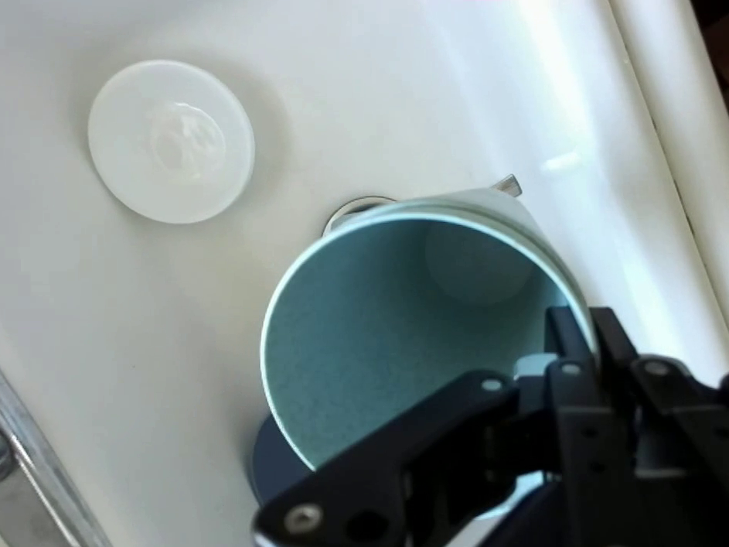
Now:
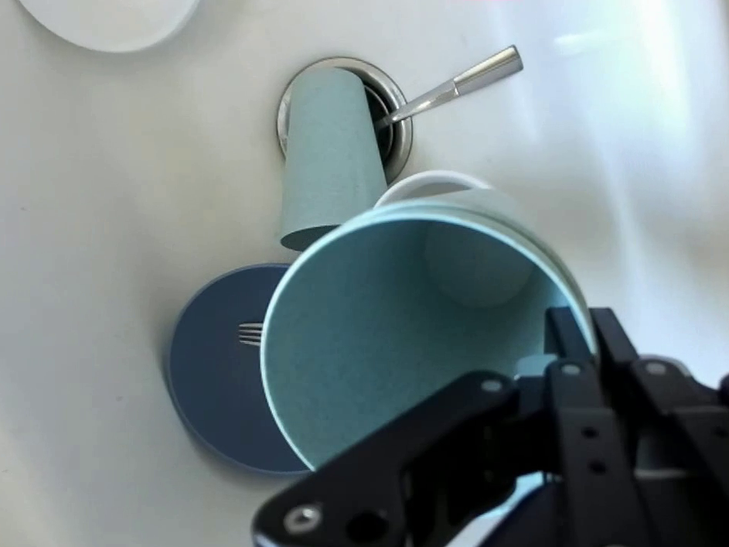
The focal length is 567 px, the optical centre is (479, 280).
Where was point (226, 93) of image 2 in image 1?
[276, 234]
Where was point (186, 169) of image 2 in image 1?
[249, 298]
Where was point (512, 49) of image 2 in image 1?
[511, 177]
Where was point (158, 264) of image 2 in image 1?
[234, 380]
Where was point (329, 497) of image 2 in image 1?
on the gripper
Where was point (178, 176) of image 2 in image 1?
[243, 306]
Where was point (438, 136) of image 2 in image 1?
hidden
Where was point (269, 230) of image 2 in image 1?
hidden
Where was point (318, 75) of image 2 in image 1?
[350, 215]
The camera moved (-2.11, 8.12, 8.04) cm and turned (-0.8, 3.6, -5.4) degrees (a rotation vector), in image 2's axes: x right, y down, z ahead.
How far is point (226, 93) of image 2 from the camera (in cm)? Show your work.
In image 1: (276, 234)
Lens distortion: small
Corrected for the turn = (276, 234) rotated by (0.8, -3.6, 5.4) degrees = (240, 204)
Shift in y = 204 − 93 = 111 px
Pixels from centre = 204 − 280 = -76 px
Depth = (focal length × move down − pixels from centre × move ahead) ÷ shift = (567 × 8.12 − (-76) × 8.04) ÷ 111 = (4604.04 − (-611.04)) ÷ 111 = 5215.08 ÷ 111 = 47.0 cm
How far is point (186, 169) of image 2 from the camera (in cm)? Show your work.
In image 1: (249, 298)
Lens distortion: small
Corrected for the turn = (249, 298) rotated by (0.8, -3.6, 5.4) degrees = (206, 266)
Shift in y = 266 − 169 = 97 px
Pixels from centre = 266 − 280 = -14 px
Depth = (focal length × move down − pixels from centre × move ahead) ÷ shift = (567 × 8.12 − (-14) × 8.04) ÷ 97 = (4604.04 − (-112.56)) ÷ 97 = 4716.6 ÷ 97 = 48.6 cm
